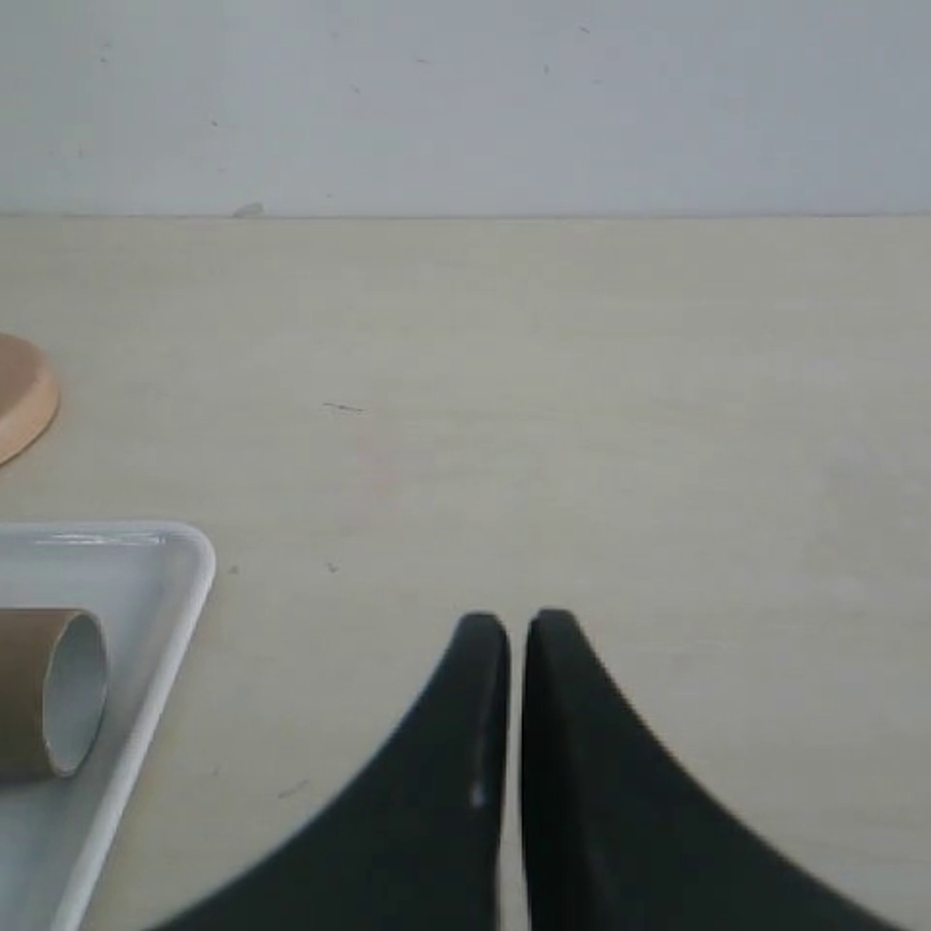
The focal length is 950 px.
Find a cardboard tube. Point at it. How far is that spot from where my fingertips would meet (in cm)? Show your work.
Where the fingertips would meet: pixel (520, 680), depth ≈ 12.0 cm
Cardboard tube: pixel (4, 679), depth ≈ 28.6 cm
Ahead = object depth - fingertip depth = 28.6 - 12.0 = 16.6 cm
Right of the fingertips ≈ -15.3 cm
Down from the fingertips ≈ 4.3 cm
Straight-line distance = sqrt(ahead^2 + right^2 + down^2) = sqrt(16.6^2 + (-15.3)^2 + 4.3^2) = 23.0 cm
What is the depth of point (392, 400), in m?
0.489
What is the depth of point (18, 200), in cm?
68.5
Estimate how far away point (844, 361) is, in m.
0.511
